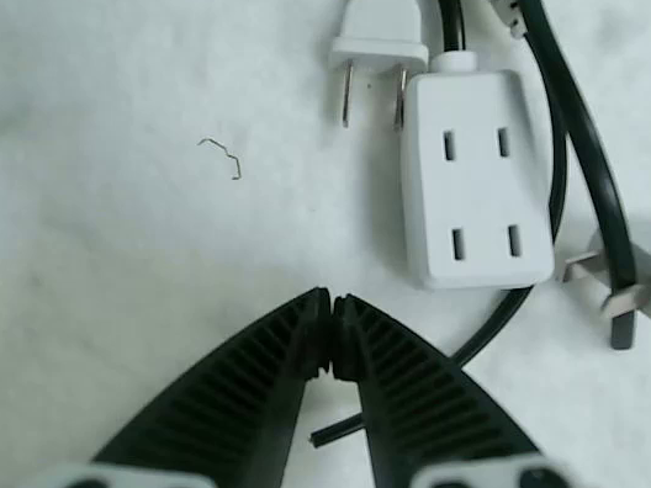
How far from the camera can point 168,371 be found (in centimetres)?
14.1

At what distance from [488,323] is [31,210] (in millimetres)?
118

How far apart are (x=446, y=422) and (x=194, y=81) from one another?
106mm

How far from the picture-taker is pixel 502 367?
14.3 cm

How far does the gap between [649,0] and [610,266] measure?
0.263 feet

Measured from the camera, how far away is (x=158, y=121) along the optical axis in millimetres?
146

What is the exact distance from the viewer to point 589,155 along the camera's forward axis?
115mm

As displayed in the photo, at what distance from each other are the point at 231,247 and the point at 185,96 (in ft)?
0.14

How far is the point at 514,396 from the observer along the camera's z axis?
0.466 feet

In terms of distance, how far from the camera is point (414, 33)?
0.14 meters

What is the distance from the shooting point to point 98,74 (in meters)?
0.15

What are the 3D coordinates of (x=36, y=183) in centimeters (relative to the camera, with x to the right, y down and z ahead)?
(-7.3, -1.6, 14.5)

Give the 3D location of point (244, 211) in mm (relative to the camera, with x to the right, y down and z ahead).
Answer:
(-21, -8, 144)

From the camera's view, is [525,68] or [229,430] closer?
[229,430]

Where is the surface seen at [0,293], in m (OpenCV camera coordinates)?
(-0.080, 0.012, 0.142)

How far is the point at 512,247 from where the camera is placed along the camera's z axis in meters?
0.12

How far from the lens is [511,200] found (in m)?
0.12

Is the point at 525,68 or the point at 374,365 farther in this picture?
the point at 525,68

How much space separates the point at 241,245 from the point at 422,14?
7.7 centimetres

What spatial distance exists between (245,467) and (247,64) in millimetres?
103
